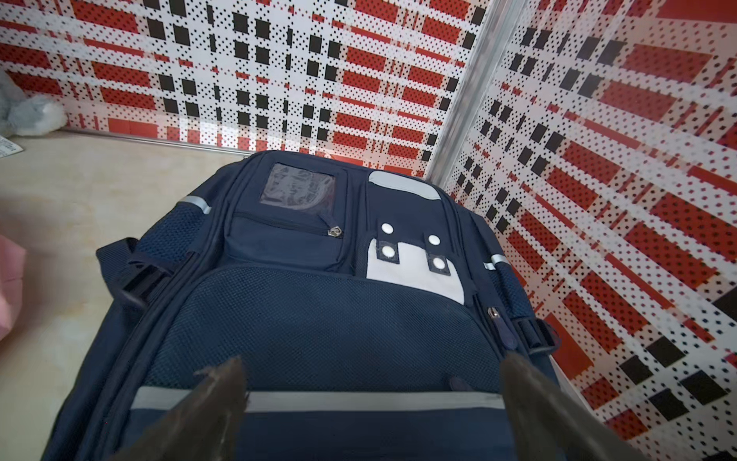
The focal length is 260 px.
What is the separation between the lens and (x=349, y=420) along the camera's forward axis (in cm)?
14.6

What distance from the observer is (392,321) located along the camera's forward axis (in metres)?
0.219

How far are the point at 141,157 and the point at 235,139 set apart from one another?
5.63 inches

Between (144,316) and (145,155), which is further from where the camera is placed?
(145,155)

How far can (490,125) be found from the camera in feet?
1.523

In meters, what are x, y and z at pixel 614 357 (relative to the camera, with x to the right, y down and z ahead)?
(0.261, 0.125, 0.281)

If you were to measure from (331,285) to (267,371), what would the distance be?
3.30 inches

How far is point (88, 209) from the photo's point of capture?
28.7 cm

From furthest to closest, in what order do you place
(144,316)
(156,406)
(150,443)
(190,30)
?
(190,30)
(144,316)
(156,406)
(150,443)

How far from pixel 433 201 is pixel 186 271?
1.021 ft

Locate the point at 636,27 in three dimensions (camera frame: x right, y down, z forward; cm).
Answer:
(27.5, -19.4, 27.0)

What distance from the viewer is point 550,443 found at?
7.3 centimetres

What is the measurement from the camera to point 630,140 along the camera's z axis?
27.3 cm

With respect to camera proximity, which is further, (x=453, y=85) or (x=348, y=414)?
(x=453, y=85)

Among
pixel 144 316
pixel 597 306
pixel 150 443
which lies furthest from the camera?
pixel 597 306

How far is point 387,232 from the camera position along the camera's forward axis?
0.305 m

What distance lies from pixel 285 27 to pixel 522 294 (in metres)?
0.481

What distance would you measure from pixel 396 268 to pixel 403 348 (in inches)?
3.36

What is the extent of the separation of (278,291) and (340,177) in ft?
0.654

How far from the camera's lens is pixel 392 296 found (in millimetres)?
240

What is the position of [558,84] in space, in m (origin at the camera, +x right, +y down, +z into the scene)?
(0.250, -0.179, 0.346)

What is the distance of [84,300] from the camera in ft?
0.701

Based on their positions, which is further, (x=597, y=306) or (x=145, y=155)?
(x=145, y=155)
